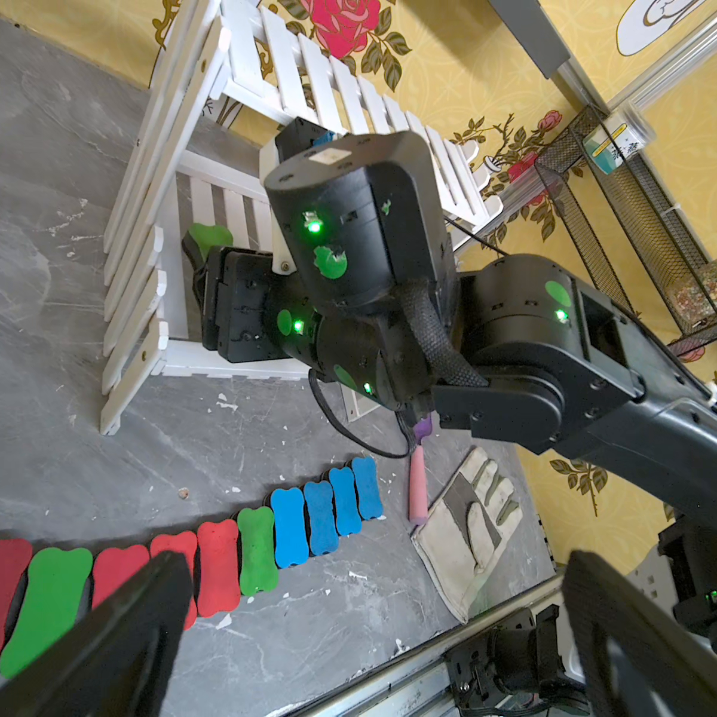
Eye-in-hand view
- jaw tips to the blue eraser @ (318, 491) forward along the tool axis (inches): 11
- L/R of the blue eraser @ (318, 491) w.r.t. gripper: left
